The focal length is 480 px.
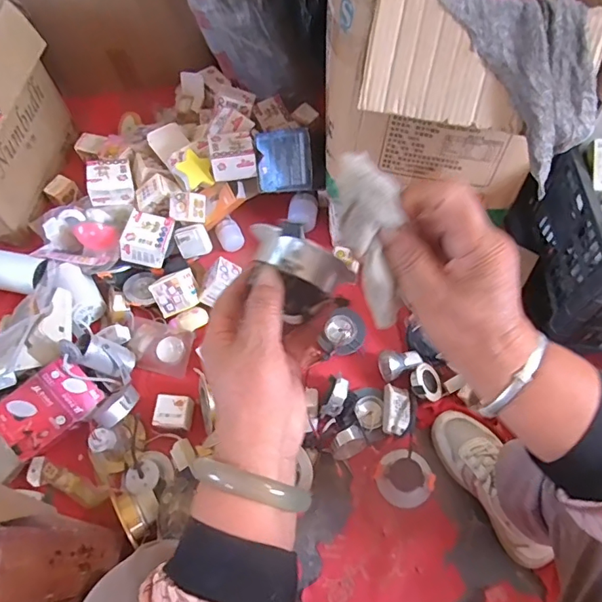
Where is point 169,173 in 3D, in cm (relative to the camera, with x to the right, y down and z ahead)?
(-26.6, -25.8, 97.8)

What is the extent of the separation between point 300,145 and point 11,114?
0.57m

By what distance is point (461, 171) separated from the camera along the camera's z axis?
2.552 feet

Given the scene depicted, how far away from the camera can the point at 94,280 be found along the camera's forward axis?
0.94 meters

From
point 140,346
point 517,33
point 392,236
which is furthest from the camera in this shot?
point 140,346

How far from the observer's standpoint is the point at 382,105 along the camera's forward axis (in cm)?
64.3

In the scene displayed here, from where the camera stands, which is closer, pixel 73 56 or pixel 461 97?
pixel 461 97

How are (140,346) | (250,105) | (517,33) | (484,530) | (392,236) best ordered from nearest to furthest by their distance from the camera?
(392,236) < (517,33) < (484,530) < (140,346) < (250,105)

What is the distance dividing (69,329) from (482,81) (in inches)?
29.51

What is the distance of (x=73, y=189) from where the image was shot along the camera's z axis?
1.06 meters

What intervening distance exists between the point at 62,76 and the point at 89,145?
0.27m

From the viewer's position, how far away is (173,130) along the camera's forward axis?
3.315 ft

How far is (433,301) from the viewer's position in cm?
26.9

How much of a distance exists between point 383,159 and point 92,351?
1.887ft

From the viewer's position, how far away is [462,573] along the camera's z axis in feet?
2.35

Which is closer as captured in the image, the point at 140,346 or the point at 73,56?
the point at 140,346

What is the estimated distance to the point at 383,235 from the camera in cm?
28.1

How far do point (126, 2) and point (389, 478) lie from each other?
111.7cm

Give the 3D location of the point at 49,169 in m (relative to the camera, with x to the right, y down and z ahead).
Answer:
(-0.565, -0.295, 1.086)

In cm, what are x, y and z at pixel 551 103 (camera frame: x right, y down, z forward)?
(31.5, -24.8, 60.8)

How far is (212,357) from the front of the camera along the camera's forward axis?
0.31m

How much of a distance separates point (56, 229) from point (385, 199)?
844mm

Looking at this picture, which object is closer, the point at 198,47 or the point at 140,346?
the point at 140,346
